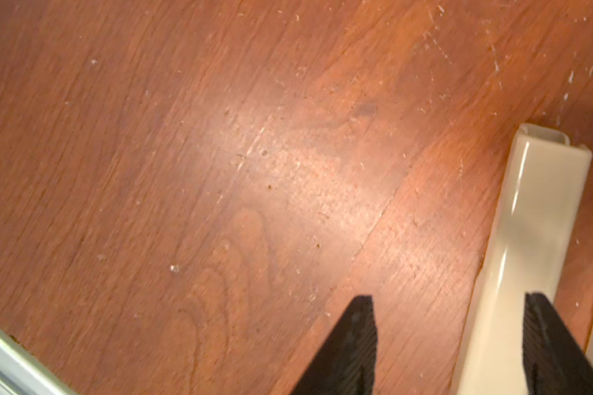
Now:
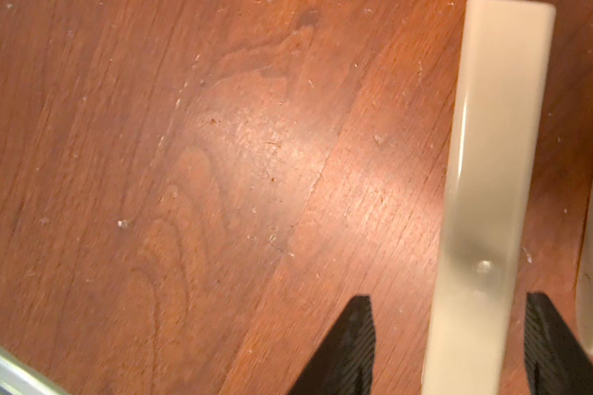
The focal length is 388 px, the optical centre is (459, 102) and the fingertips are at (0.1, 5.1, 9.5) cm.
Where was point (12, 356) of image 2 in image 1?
[55, 377]
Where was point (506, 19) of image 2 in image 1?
[550, 159]
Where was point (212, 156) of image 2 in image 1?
[265, 218]
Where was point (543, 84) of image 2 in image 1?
[576, 216]
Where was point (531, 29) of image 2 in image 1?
[571, 171]
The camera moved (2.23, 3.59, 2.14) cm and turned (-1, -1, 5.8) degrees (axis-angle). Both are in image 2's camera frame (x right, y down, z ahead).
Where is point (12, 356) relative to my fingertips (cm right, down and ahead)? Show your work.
Same point in image 1: (55, 377)
Lens distortion: small
Without the rotation = (55, 377) rotated by (1, 1, -5.8) degrees = (102, 400)
Disparity in x = 102 - 12 = 90 px
Pixels from centre = 102 - 459 = -357 px
Depth = (focal length · move right - pixels from centre · move ahead) / disparity = (388 · 2.23 - (-357) · 2.14) / 90 = (865.24 - (-763.98)) / 90 = 1629.22 / 90 = 18.1 cm
Right of the camera ≈ -20.9 cm
Down from the camera ≈ 11.1 cm
From the fingertips = (right, down, depth) - fingertips = (-20.9, 11.1, 18.1) - (0.1, 5.1, 9.5) = (-21.0, 6.0, 8.6) cm
If I closed now, would that point be between the fingertips? no
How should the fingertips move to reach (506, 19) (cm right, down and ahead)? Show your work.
Same point in image 1: (550, 159)
Lens distortion: small, but non-square pixels can throw off triangulation
Depth ≈ 11.3 cm
Right of the camera ≈ 1.4 cm
Down from the camera ≈ -2.2 cm
From the fingertips = (right, down, depth) - fingertips = (1.4, -2.2, 11.3) - (0.1, 5.1, 9.5) = (1.3, -7.3, 1.8) cm
If I closed now, would that point be between the fingertips? no
